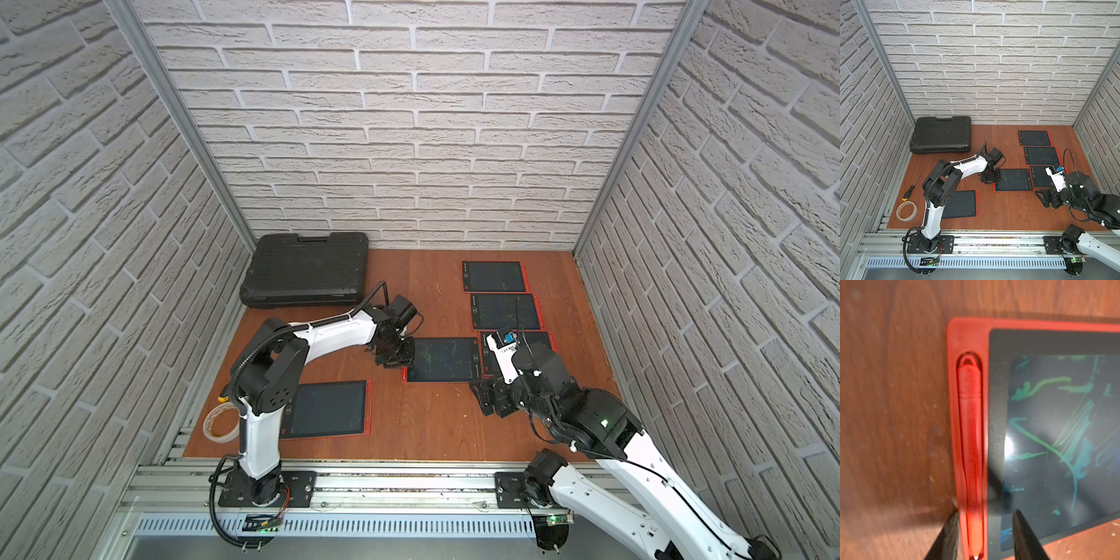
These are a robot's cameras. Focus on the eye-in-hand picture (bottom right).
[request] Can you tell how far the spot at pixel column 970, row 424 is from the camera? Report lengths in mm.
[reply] 68 mm.
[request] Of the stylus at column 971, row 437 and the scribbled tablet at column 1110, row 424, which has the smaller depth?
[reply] The stylus.
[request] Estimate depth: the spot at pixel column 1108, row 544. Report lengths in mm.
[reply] 162 mm.
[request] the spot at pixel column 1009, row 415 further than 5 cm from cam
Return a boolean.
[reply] True
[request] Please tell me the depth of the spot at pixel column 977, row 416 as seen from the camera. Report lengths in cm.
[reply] 6.8 cm.
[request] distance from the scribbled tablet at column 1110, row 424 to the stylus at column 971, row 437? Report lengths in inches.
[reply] 3.3 in.
